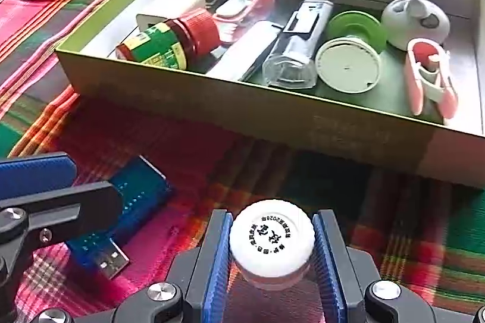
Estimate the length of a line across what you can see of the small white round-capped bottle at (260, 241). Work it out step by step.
Real size ≈ 2.6 cm
Endpoints: (229, 233), (311, 254)
Apparent size = sqrt((311 - 229)^2 + (254 - 233)^2) = 85 px
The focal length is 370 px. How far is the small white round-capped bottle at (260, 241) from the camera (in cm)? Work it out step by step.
Depth = focal length * real size / apparent size = 370 * 2.6 / 85 = 11.3 cm
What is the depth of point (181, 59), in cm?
19.5
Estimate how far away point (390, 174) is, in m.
0.159
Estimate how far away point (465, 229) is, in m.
0.138
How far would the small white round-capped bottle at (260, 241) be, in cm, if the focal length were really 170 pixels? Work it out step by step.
Depth = focal length * real size / apparent size = 170 * 2.6 / 85 = 5.2 cm
